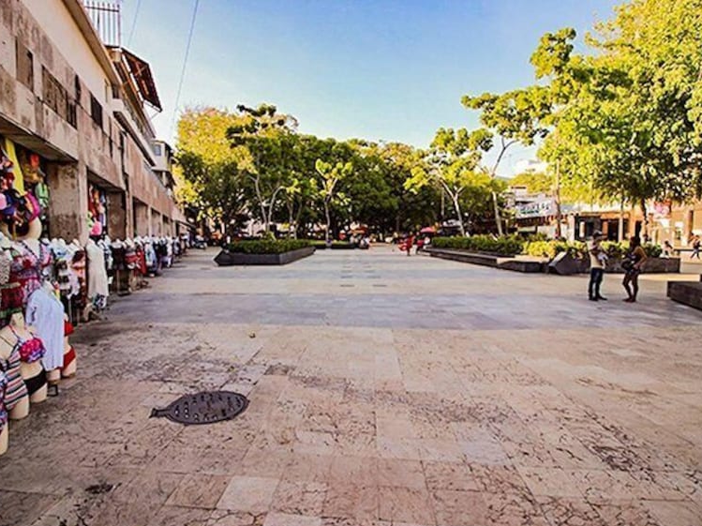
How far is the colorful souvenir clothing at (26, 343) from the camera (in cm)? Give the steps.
Edges: (25, 327), (35, 361)
Physical size ≈ 28.8 cm
Apparent size = √((35 − 25)² + (361 − 327)²) = 35 px
Focal length ≈ 460 px
Distance from the camera = focal length × physical size / apparent size = 460 × 28.8 / 35 = 378.5 cm
